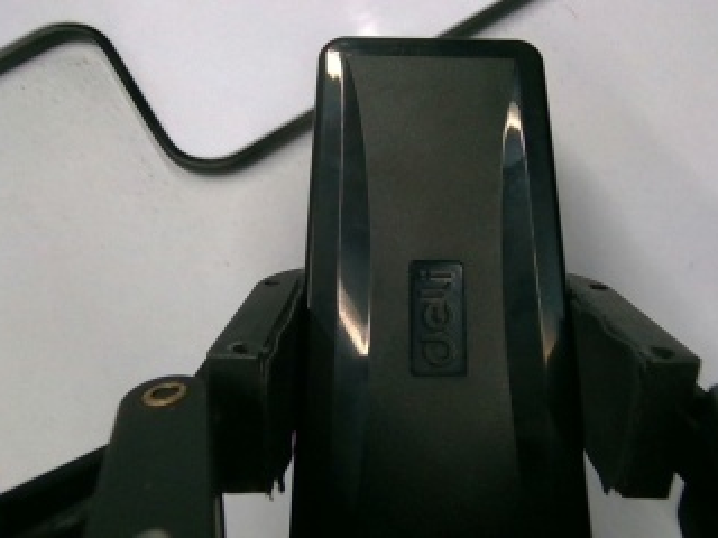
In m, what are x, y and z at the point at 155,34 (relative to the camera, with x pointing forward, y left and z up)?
(0.167, 0.068, 0.079)

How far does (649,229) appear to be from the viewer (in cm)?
13.5

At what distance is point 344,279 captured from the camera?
3.17 inches

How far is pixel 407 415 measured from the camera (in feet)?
0.25

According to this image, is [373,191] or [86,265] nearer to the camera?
[373,191]

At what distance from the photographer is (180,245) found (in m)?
0.15

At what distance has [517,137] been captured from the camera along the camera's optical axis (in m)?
0.08

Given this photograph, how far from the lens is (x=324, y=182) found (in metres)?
0.09

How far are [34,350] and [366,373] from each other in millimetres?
113

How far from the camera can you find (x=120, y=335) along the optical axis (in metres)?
0.14

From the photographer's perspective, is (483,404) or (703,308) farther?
(703,308)

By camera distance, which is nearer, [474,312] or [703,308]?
[474,312]

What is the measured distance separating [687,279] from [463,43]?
0.10m

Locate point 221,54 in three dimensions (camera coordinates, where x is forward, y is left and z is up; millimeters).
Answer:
(161, 45, 70)

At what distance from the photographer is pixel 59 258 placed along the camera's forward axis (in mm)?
149

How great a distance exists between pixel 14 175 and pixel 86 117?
0.095ft

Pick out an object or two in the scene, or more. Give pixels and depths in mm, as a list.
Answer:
- glossy black block-shaped board eraser [431,225]: 82 mm

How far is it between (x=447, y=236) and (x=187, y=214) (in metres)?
0.10
